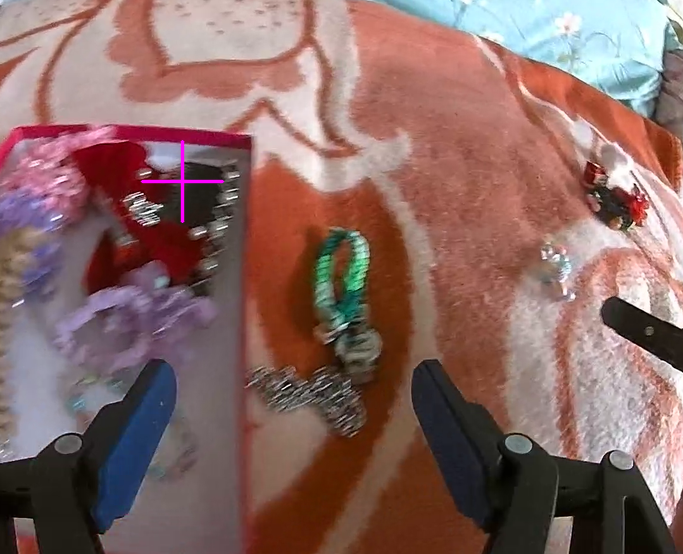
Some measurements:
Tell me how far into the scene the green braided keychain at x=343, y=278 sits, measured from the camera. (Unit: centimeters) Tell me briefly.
Somewhere near 26.4 cm.
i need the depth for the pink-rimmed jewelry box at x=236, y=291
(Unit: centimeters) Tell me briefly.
The pink-rimmed jewelry box at x=236, y=291 sits about 21.8 cm away.
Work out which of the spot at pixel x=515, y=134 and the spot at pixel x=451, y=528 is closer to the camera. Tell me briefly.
The spot at pixel x=451, y=528 is nearer.
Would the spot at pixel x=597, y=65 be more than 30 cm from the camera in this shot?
yes
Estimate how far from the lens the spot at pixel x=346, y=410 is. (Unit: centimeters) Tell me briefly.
About 22.6 cm.
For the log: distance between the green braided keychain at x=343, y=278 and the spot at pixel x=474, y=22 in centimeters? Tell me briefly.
Estimated: 49.8 cm.
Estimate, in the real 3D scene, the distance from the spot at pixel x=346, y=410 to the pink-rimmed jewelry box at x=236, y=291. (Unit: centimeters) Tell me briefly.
The distance is about 9.6 cm.
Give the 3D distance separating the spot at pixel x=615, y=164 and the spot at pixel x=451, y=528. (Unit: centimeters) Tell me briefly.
Looks like 48.9 cm.
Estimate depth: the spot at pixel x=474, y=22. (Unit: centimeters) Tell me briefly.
The spot at pixel x=474, y=22 sits about 48.8 cm away.
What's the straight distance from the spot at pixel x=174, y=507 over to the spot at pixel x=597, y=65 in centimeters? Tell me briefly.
Roughly 86.4 cm.
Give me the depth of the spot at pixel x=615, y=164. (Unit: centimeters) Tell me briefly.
Estimated at 42.1 cm.
